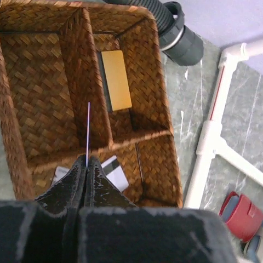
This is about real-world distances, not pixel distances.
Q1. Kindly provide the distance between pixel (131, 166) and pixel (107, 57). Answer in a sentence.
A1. It's about 17 cm.

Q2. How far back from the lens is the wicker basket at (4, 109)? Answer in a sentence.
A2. It's 21 cm away.

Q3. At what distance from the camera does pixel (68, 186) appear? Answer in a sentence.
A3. It's about 9 cm away.

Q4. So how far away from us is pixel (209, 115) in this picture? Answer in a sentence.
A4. I'd estimate 48 cm.

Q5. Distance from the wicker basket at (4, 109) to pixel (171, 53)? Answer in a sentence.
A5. They're about 28 cm apart.

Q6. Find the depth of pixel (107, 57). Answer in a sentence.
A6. The depth is 34 cm.

